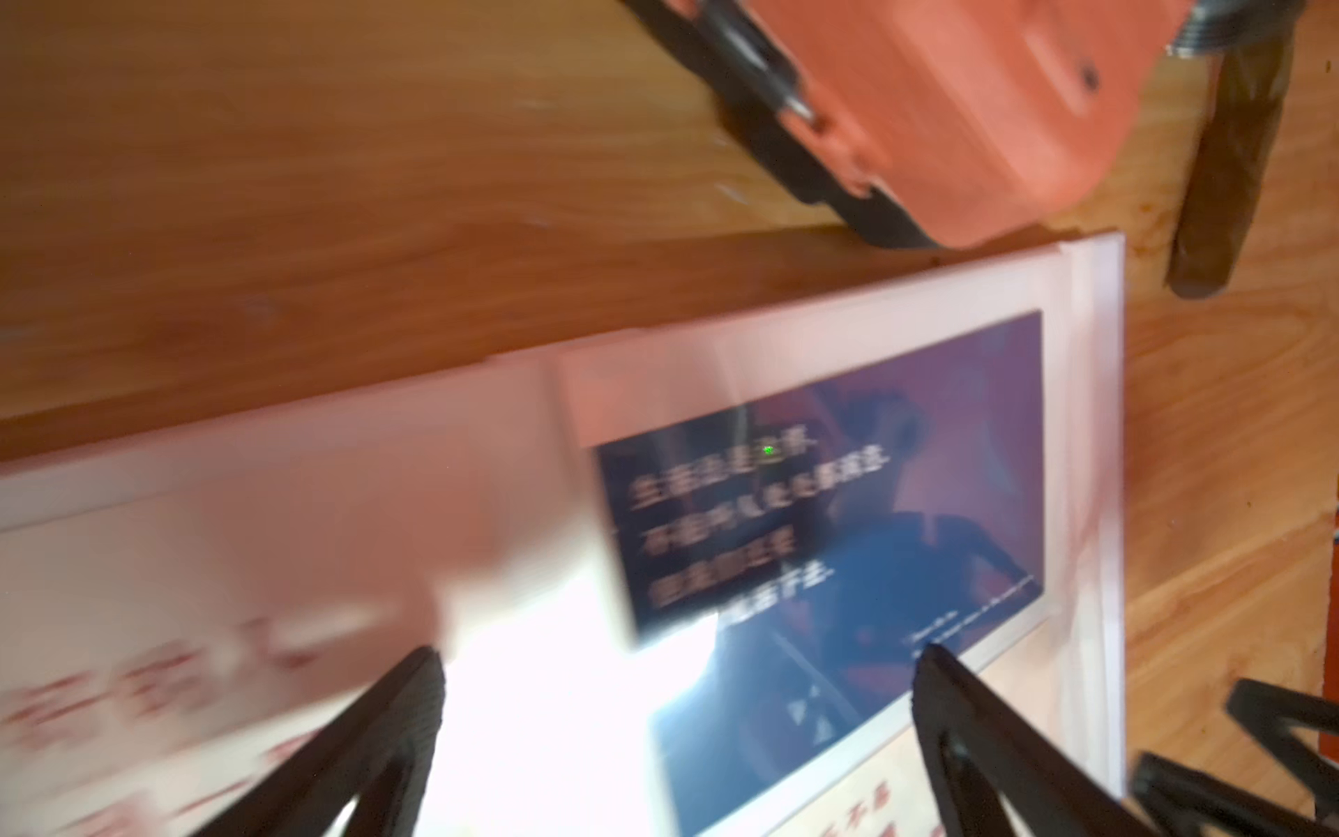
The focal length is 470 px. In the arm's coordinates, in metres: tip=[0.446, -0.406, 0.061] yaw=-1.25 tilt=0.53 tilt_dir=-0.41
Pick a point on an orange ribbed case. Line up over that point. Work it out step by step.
Orange ribbed case: at (979, 109)
Where the gripper would land: (639, 607)
Offset right in the picture ≈ 0.050 m
Offset up in the picture ≈ 0.099 m
Picture right, in the arm's axes = (cos(yaw), sin(yaw)) = (cos(-1.25), sin(-1.25)) = (0.315, -0.949)
Picture up, in the arm's axes = (-sin(yaw), cos(yaw)) = (0.949, 0.315)
Move = offset right × picture right + offset up × picture up = 0.050 × (0.315, -0.949) + 0.099 × (0.949, 0.315) = (0.110, -0.016) m
Target = tip + move = (0.446, -0.406) + (0.110, -0.016) = (0.556, -0.422) m
Length of the move = √(0.110² + (-0.016)²) = 0.111 m
Already lined up (within 0.02 m)? 0.111 ≥ 0.02, so no
